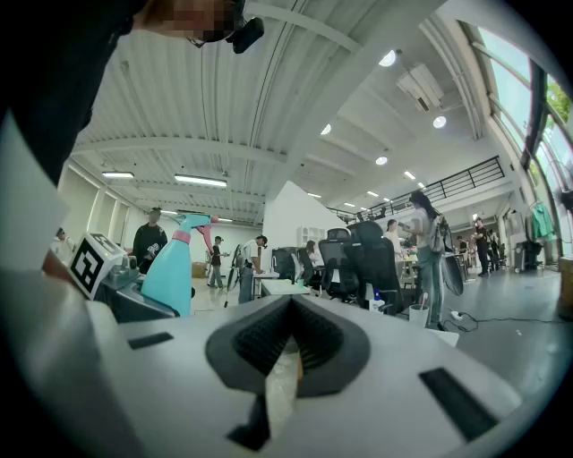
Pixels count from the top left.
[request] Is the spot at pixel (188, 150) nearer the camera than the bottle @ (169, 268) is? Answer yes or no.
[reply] No
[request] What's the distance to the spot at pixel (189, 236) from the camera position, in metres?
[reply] 0.197 metres
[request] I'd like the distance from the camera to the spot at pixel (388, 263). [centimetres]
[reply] 83.0 centimetres
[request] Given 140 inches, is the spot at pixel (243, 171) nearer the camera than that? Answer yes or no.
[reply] Yes
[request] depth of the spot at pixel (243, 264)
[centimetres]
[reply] 229.8 centimetres
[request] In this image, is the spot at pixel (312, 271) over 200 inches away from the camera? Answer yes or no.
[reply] No
